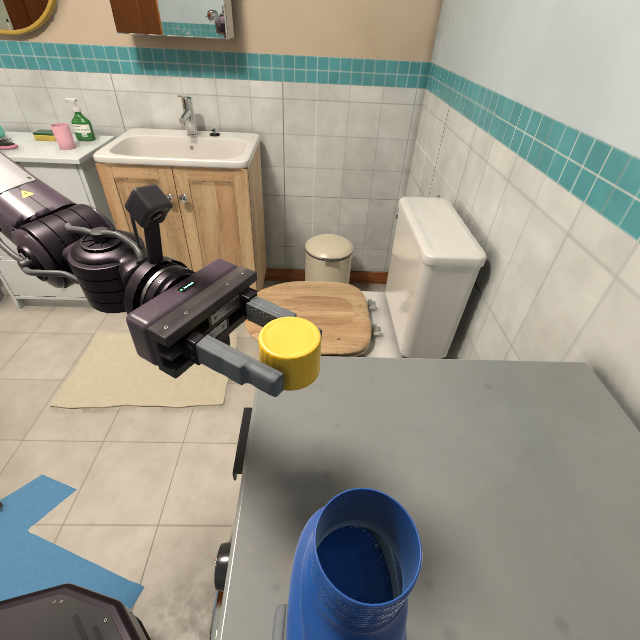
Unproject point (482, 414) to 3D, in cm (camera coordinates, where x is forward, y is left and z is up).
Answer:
(56.2, -24.3, -14.1)

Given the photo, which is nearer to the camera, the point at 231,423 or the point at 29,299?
the point at 231,423

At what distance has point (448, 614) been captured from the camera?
0.37m

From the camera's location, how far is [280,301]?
4.598 feet

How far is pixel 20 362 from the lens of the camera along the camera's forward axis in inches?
67.83

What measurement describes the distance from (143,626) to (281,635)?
1.00m

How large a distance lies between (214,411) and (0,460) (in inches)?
29.73

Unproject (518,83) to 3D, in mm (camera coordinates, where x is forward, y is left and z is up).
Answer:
(931, -491, 585)

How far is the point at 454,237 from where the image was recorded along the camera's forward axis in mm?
1082

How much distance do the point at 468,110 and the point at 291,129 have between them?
0.87 meters

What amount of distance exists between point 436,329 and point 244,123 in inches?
52.68

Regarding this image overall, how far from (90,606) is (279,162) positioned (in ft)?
5.90

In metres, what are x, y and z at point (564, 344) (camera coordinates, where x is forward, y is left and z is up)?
(0.739, -0.481, -0.048)

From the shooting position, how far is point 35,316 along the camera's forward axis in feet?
6.47

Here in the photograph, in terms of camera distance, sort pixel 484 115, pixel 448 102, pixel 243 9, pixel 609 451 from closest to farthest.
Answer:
pixel 609 451 → pixel 484 115 → pixel 448 102 → pixel 243 9

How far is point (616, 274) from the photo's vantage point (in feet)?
2.03

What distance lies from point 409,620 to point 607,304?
57.7cm

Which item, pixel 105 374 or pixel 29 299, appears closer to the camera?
pixel 105 374

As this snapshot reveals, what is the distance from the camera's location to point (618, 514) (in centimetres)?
45.6

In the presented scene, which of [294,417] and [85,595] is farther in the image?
[85,595]

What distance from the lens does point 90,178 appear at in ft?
5.29

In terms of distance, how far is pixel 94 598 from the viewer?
0.85m

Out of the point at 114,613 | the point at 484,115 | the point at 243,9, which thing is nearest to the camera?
the point at 114,613
